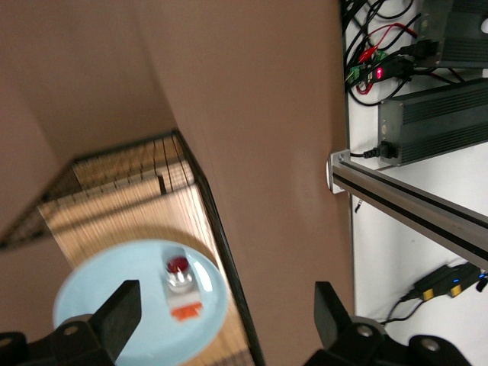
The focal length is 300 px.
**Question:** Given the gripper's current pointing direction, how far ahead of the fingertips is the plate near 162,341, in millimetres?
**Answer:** Roughly 190 millimetres.

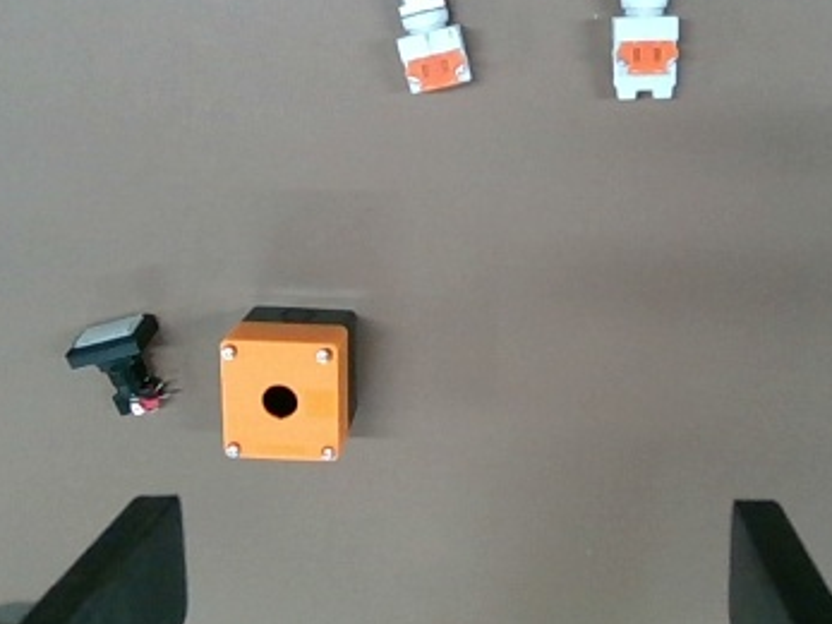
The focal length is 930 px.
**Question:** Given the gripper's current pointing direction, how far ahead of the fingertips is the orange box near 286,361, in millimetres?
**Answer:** Roughly 390 millimetres.

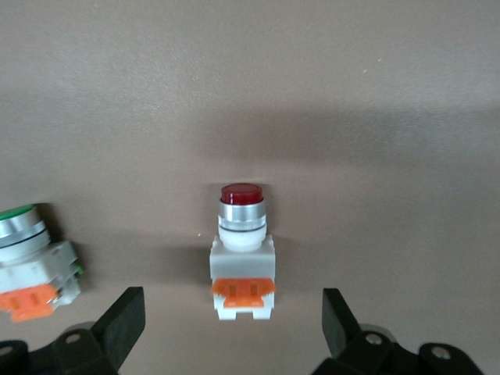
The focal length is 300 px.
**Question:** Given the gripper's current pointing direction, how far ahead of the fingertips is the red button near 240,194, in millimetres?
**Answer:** Roughly 6 millimetres.

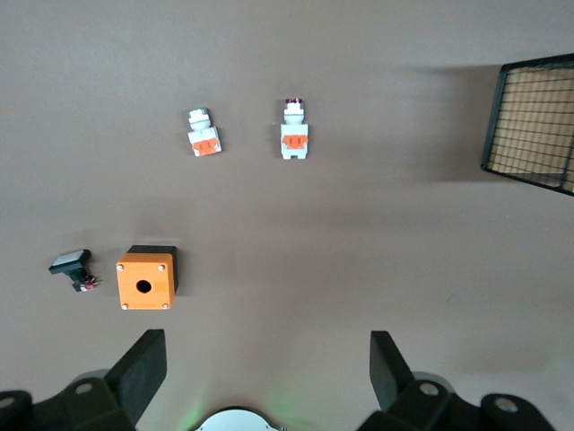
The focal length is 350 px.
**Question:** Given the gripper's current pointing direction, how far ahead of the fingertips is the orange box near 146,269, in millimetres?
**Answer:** Roughly 330 millimetres.

